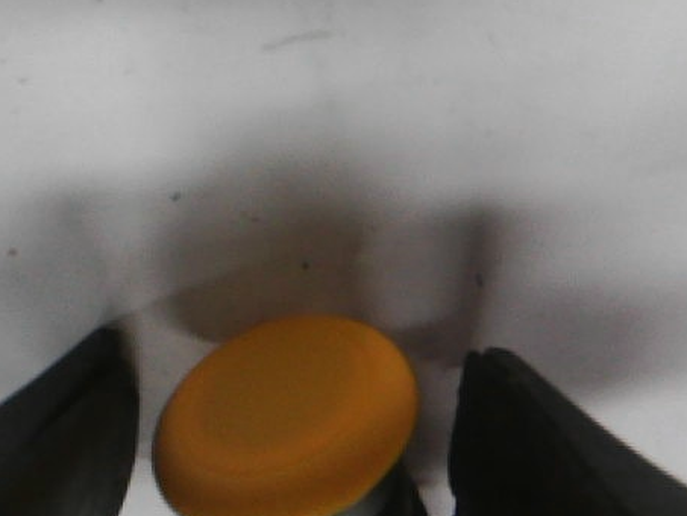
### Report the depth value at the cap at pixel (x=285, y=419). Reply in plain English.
The camera is 9.8 centimetres from the cap at pixel (x=285, y=419).

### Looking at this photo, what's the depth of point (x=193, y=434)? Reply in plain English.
Roughly 9.9 centimetres.

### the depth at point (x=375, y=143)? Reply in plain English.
Roughly 10.5 centimetres.

